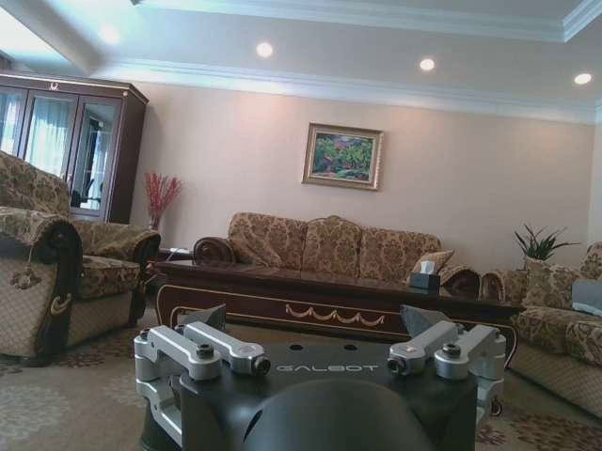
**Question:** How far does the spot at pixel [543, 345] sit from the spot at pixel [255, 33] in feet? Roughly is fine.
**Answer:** 11 feet

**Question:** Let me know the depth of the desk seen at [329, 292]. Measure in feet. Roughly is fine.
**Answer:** 5 feet

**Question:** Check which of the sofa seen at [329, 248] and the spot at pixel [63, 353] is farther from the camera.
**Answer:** the sofa seen at [329, 248]

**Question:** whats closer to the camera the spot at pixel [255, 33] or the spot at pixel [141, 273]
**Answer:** the spot at pixel [141, 273]

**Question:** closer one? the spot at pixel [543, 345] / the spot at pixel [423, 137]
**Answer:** the spot at pixel [543, 345]

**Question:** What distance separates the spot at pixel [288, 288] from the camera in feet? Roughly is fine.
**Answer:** 6 feet

